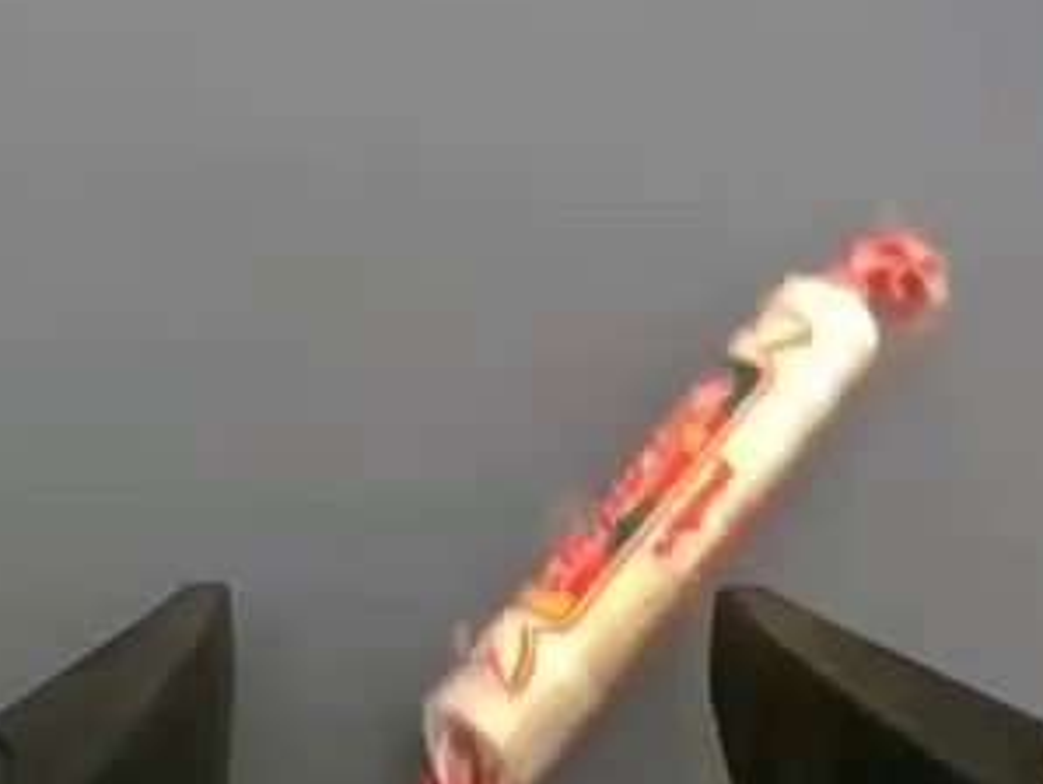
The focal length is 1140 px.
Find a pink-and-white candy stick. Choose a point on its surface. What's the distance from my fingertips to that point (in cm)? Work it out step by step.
Where the fingertips would meet: at (481, 635), depth ≈ 10.9 cm
Pink-and-white candy stick: at (516, 698), depth ≈ 10.4 cm
Forward = object depth - fingertip depth = 10.4 - 10.9 = -0.5 cm
Right of the fingertips ≈ 0.3 cm
Down from the fingertips ≈ 0.5 cm
Distance = √(forward² + right² + down²) = √((-0.5)² + 0.3² + 0.5²) = 0.8 cm
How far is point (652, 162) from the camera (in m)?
0.140
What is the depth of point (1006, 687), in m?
0.126
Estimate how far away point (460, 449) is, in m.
0.125
